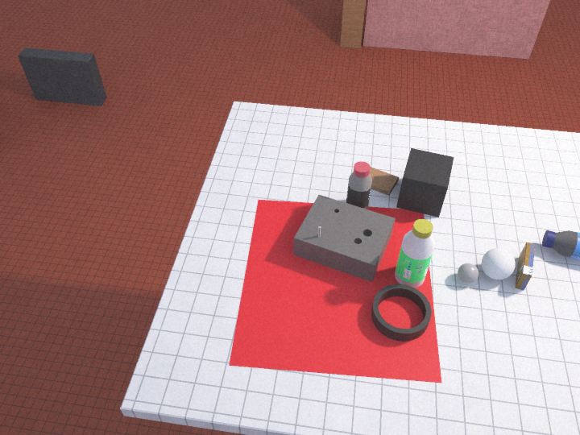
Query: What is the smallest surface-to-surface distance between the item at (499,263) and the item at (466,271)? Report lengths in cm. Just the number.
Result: 1.0
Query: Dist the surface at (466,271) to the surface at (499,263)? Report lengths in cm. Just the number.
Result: 5.6
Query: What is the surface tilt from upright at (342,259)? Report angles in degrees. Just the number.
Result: 0
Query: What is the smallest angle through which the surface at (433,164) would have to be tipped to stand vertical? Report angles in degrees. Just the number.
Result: 90
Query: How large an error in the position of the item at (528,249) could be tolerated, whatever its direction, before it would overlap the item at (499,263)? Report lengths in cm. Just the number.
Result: 1.1
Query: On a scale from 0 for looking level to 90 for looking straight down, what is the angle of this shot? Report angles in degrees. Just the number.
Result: 48
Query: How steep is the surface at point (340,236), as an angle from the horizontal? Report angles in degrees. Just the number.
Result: 0
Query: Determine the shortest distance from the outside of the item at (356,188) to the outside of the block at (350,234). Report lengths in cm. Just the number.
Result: 2.3
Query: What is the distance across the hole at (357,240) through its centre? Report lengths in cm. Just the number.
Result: 1.3
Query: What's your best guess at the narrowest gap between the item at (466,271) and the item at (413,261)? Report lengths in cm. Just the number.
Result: 5.3
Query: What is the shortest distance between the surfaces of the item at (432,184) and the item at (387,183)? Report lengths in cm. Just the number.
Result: 1.0
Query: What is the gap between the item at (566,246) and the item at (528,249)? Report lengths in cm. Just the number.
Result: 3.3
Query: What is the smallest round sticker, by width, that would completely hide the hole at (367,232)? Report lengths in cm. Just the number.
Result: 1.6
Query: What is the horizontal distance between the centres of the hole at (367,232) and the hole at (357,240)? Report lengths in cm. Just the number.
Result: 2.6
